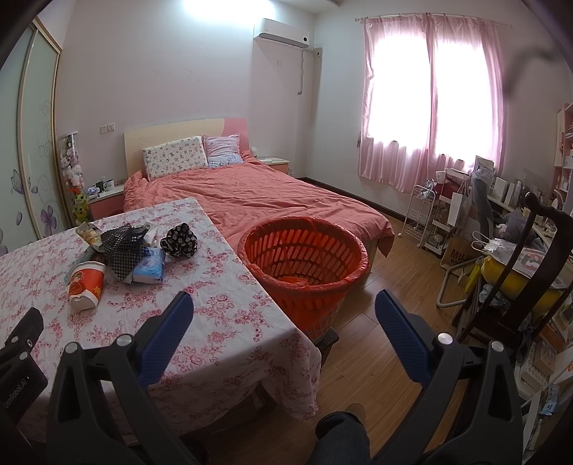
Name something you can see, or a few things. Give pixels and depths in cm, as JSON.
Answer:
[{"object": "brown paper bag", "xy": [460, 252], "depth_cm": 142.8}]

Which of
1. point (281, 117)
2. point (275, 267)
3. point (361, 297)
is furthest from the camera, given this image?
point (281, 117)

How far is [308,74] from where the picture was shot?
2.741m

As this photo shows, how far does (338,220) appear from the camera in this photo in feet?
3.832

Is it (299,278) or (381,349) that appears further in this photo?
(381,349)

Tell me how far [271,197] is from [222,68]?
1.953 metres

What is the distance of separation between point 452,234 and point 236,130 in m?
2.610

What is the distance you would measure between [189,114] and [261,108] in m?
0.993

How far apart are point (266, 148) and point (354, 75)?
1.648 metres

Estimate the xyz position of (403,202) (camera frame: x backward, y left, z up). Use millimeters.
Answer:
(-2352, -1411, 368)

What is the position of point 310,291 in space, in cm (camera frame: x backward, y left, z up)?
(-35.2, -4.1, -9.5)

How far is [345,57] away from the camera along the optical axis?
7.433 ft

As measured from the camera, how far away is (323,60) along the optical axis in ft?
8.351

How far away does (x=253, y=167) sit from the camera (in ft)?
7.315

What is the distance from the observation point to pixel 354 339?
3.335 ft

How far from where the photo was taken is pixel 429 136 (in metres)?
1.751

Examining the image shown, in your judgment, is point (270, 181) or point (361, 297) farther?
point (270, 181)

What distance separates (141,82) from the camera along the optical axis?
1.566m
